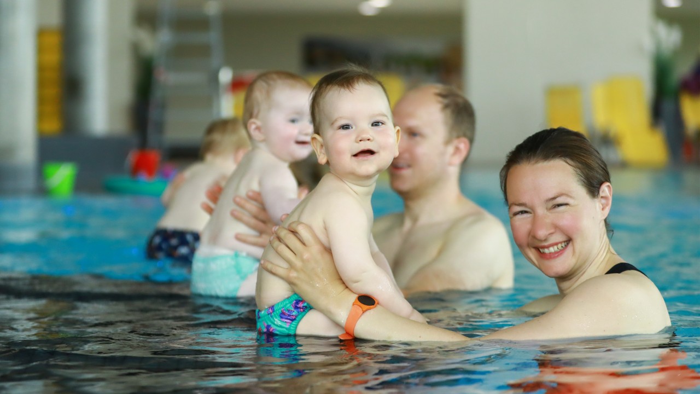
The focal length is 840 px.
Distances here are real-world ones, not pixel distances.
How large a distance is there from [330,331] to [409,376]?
23.1 inches

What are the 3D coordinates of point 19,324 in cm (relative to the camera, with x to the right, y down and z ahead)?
(-121, 47, 308)

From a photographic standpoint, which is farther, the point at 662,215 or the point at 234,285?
the point at 662,215

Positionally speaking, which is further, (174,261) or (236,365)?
(174,261)

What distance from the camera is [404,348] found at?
2.51 m

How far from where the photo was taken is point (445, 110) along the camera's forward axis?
3.90 metres

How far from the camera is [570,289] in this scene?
274 cm

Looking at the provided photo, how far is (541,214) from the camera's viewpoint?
2.58m

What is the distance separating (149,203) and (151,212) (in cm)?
76

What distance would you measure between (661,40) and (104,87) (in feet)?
45.1

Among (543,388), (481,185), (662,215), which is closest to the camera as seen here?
(543,388)

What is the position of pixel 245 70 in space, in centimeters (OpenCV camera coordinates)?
(-337, -409, 2723)

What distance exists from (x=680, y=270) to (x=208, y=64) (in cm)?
2104

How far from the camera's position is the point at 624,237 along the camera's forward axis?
22.5 feet

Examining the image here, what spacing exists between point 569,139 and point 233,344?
1.24 m

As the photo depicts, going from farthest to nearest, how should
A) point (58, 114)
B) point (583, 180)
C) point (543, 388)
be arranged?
point (58, 114) → point (583, 180) → point (543, 388)

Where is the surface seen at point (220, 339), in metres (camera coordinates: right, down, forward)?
(-0.43, 0.47, 2.78)

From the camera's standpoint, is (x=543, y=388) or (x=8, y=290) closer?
(x=543, y=388)

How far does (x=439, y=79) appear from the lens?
29453mm

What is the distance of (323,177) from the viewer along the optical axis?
2.73 meters

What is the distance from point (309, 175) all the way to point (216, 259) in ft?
28.0

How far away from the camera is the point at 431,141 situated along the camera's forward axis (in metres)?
3.83

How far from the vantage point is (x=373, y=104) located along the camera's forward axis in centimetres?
263
